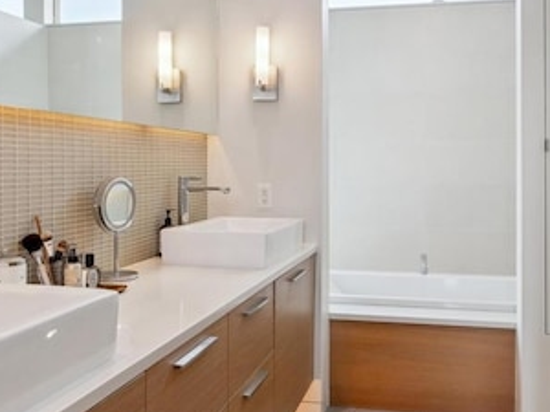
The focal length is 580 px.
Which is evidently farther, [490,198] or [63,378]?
[490,198]

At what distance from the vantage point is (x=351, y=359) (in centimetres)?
286

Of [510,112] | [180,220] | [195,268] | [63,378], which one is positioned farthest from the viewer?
[510,112]

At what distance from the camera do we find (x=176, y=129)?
7.85 ft

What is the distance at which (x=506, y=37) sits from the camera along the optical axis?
11.3 feet

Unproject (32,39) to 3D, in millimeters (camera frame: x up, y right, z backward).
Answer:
(450, -643, -1592)

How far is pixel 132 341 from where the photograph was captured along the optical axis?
123 cm

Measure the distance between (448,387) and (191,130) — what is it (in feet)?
5.45

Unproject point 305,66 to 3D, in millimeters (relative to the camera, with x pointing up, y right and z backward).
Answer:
(647, 144, -2656)

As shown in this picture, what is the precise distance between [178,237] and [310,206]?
0.72m

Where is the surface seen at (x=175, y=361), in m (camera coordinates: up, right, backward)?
(-0.32, -0.20, -1.29)

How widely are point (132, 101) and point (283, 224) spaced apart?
0.85m

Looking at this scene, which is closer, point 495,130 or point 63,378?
point 63,378

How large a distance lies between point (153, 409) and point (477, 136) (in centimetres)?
294

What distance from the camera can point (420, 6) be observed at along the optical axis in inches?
141

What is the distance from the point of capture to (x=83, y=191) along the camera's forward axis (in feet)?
6.45

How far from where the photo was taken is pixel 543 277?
8.23 feet

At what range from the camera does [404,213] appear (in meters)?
3.75

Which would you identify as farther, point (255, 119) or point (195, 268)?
point (255, 119)

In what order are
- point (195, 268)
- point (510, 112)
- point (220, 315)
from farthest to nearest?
1. point (510, 112)
2. point (195, 268)
3. point (220, 315)

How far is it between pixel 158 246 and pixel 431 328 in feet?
4.25

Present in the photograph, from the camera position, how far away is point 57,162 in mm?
1829

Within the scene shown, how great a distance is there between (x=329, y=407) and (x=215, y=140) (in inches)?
54.8
